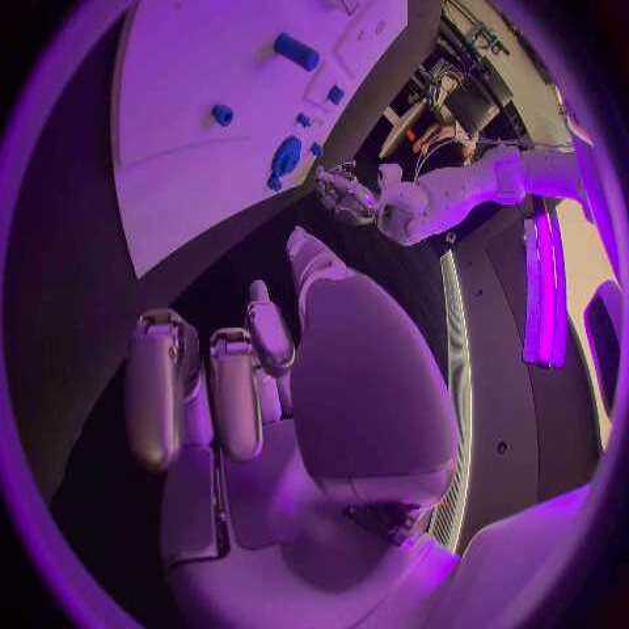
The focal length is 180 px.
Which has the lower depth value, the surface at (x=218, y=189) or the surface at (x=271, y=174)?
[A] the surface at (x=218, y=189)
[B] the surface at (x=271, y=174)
[A] the surface at (x=218, y=189)
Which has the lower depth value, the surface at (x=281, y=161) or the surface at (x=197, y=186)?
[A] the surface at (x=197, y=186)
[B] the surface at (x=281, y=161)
[A] the surface at (x=197, y=186)
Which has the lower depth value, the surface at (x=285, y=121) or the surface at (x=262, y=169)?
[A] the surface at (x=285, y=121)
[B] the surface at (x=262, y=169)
[A] the surface at (x=285, y=121)
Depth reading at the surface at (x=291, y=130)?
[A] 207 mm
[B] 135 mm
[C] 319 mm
[A] 207 mm
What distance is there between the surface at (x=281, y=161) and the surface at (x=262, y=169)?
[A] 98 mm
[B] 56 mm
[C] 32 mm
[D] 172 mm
[C] 32 mm
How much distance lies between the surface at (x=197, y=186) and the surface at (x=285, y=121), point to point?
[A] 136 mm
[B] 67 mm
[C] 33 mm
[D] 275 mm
[A] 136 mm
